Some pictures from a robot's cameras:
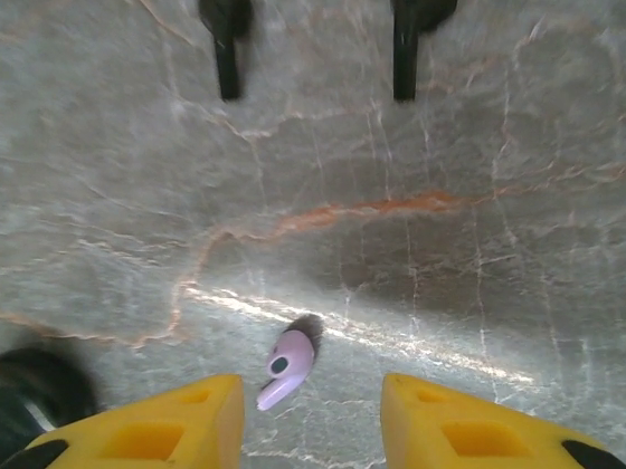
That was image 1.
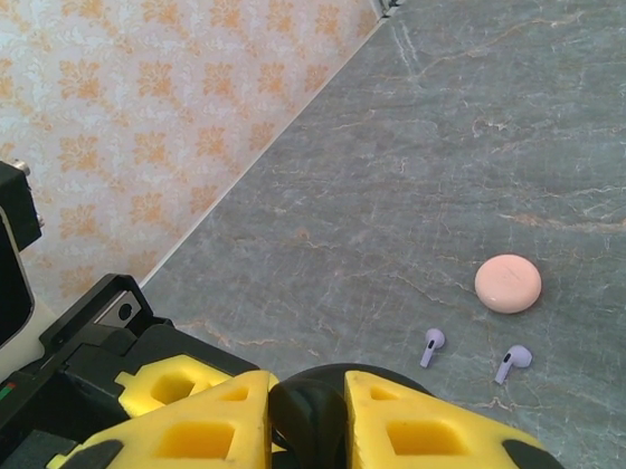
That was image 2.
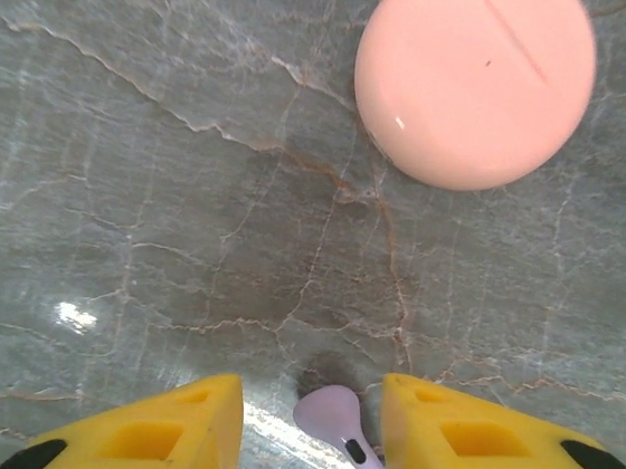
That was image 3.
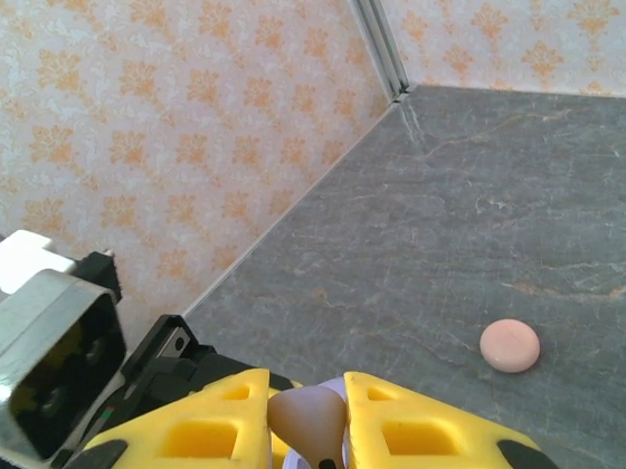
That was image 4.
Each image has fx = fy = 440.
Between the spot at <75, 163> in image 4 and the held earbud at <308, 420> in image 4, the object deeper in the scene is the spot at <75, 163> in image 4.
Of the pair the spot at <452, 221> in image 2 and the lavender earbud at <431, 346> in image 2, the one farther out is the spot at <452, 221> in image 2.
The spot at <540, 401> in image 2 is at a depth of 30.8 cm.
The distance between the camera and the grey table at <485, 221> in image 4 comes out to 51.9 cm.
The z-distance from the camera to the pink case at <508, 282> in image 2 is 34.6 cm.
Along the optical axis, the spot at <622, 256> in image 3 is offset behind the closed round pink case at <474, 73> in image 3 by 2.5 cm.
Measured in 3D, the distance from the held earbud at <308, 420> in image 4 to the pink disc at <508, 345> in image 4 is 35.6 cm.
